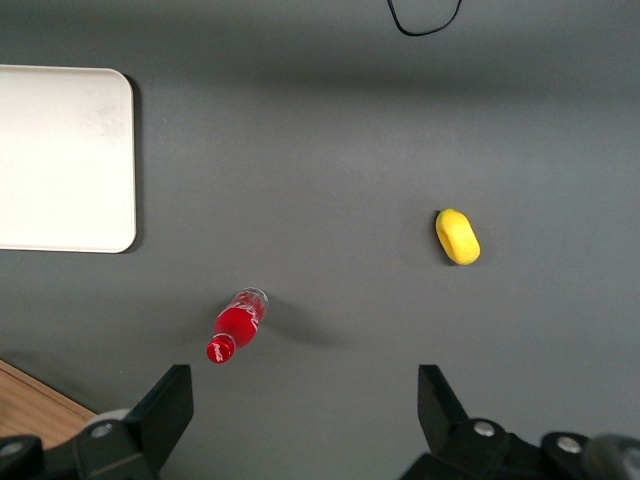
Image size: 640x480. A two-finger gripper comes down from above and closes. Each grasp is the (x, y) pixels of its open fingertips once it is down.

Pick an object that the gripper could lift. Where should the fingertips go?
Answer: [[428, 248], [481, 227]]

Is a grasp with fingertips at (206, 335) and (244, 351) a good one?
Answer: Yes

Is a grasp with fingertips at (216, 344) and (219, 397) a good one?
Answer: No

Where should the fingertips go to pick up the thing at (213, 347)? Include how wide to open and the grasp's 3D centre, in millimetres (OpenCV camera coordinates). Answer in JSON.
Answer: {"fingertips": [[207, 331], [244, 353]], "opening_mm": 50, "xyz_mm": [-115, 119, 448]}

